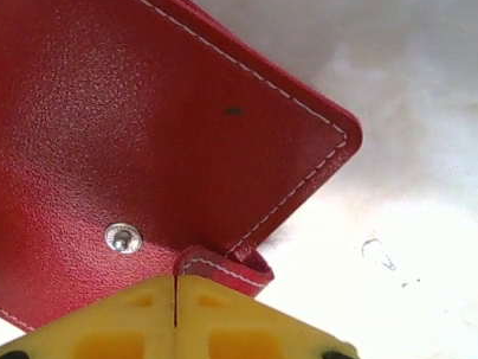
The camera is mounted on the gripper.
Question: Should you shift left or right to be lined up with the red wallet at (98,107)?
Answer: left

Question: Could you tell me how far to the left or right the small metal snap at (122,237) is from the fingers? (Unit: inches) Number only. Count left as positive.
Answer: +0.5

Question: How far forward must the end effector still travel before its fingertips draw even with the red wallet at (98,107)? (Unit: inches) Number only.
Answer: 0.6

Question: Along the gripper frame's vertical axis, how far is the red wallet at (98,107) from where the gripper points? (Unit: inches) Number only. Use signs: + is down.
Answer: -1.4

